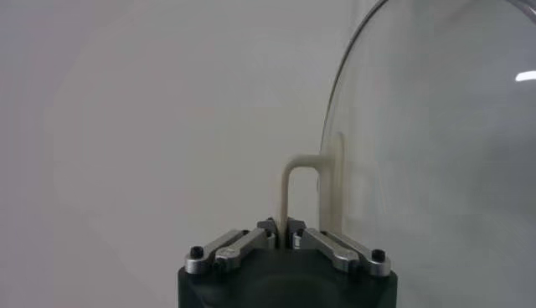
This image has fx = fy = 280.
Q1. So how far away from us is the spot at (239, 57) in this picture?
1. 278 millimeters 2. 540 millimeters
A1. 2.

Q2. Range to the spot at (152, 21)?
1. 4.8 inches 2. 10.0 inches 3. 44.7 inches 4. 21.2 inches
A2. 4.

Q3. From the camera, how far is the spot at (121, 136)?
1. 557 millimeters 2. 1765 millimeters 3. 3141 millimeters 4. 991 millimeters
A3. 1.

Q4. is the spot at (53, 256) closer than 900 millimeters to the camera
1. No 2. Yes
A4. 2.

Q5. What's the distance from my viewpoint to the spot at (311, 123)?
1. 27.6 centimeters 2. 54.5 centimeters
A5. 2.

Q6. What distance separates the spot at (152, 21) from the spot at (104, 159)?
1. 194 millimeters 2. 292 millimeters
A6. 2.

